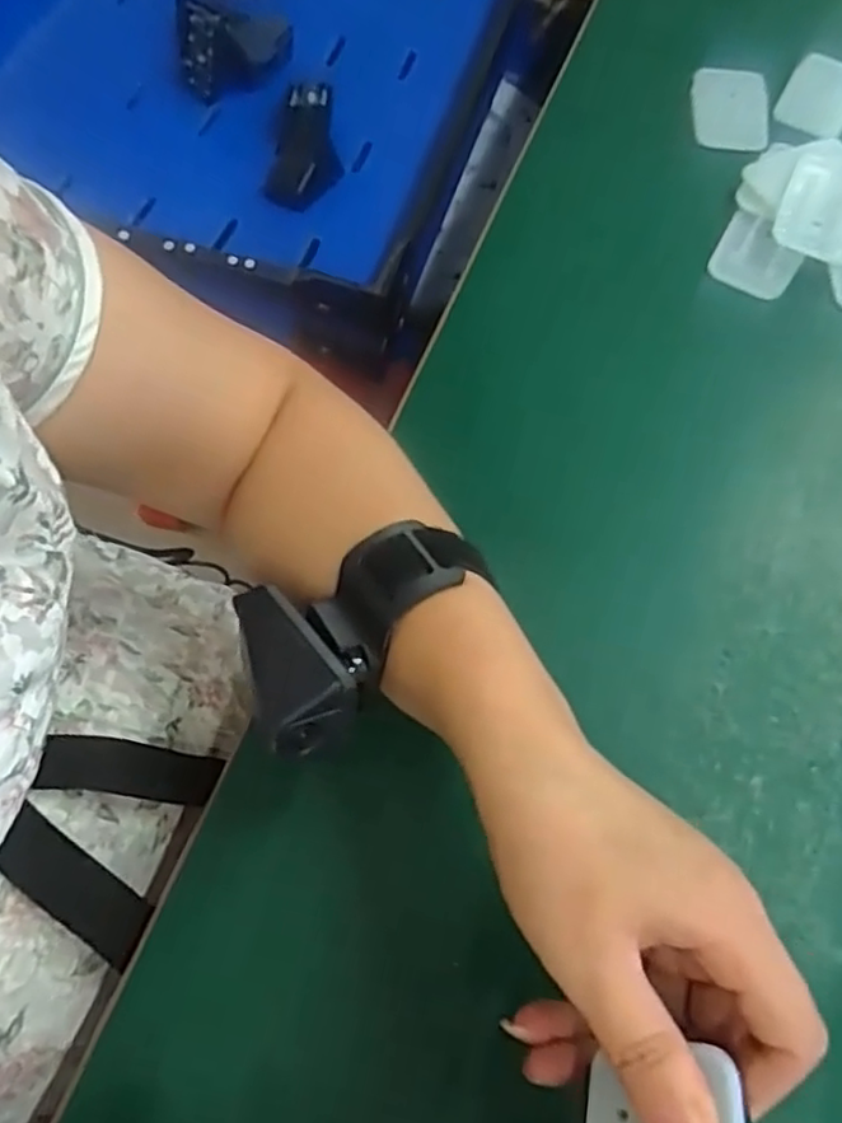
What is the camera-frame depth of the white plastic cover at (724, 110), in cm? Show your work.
Edges: (729, 69), (729, 152)
True size parallel to the image plane ≈ 5.0 cm
Size in pixels = 152 - 69 = 83 px
Focal length ≈ 800 px
Depth = focal length · true size / size in pixels = 800 · 5.0 / 83 = 48.2 cm
